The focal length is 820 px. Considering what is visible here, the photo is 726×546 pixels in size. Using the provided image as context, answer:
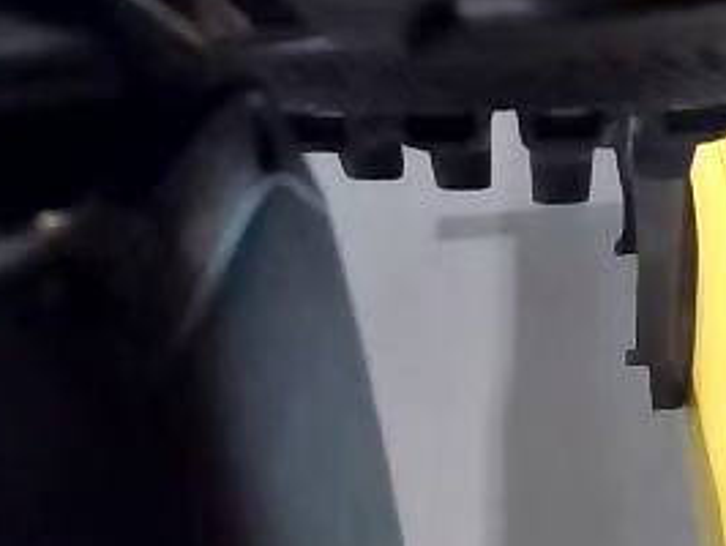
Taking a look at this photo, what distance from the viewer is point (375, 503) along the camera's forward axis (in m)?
0.077

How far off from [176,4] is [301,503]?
35 mm

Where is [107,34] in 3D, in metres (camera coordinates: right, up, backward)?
(-0.016, 0.015, -0.053)

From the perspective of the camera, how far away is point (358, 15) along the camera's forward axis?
0.058 m

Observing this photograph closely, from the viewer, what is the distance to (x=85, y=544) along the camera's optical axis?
4.4 cm

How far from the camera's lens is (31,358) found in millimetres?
42

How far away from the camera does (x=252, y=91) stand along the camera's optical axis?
0.060 m

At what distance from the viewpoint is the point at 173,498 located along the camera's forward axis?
4.6 cm

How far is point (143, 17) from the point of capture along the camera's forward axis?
5.3 cm

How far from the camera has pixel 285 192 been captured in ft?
0.191

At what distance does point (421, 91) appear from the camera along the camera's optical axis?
6.7 centimetres

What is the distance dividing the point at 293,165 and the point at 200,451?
0.073ft

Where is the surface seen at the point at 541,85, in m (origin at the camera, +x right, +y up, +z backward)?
(0.015, 0.016, -0.067)

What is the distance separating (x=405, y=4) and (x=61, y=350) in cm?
3.2

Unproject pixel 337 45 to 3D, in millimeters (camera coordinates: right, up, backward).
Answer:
(-2, 17, -60)
